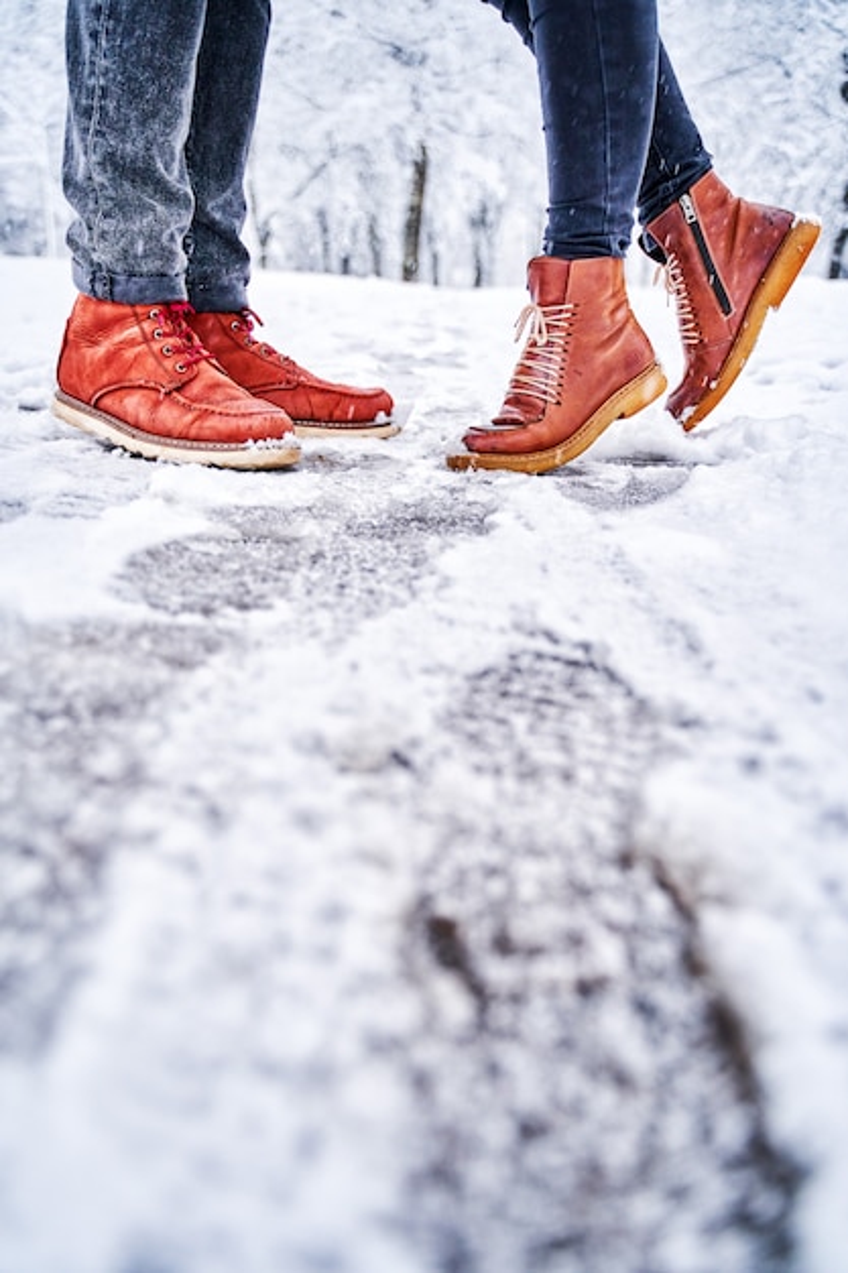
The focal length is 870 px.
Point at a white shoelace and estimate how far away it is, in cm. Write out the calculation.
Position in the image: (541, 350)
Endpoints: (533, 397), (552, 306)
Apparent size = sqrt((552 - 533)^2 + (397 - 306)^2) = 93 px
True size: about 10.1 cm
Distance from the camera = focal length * true size / apparent size = 870 * 10.1 / 93 = 94.5 cm
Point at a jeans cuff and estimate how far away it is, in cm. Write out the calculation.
Position in the image: (129, 287)
Endpoints: (74, 279), (186, 293)
Apparent size = sqrt((186 - 74)^2 + (293 - 279)^2) = 113 px
True size: about 12.4 cm
Distance from the camera = focal length * true size / apparent size = 870 * 12.4 / 113 = 95.5 cm
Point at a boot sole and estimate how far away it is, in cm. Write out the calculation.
Position in the image: (173, 446)
Endpoints: (53, 413), (295, 462)
Apparent size = sqrt((295 - 53)^2 + (462 - 413)^2) = 247 px
True size: about 26.4 cm
Distance from the camera = focal length * true size / apparent size = 870 * 26.4 / 247 = 93.0 cm
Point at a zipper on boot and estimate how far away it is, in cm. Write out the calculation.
Position in the image: (704, 253)
Endpoints: (682, 196), (729, 314)
Apparent size = sqrt((729 - 682)^2 + (314 - 196)^2) = 127 px
True size: about 15.0 cm
Distance from the camera = focal length * true size / apparent size = 870 * 15.0 / 127 = 102.8 cm
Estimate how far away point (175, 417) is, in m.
0.936
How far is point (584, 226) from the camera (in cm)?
91.2
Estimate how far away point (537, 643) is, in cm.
56.6
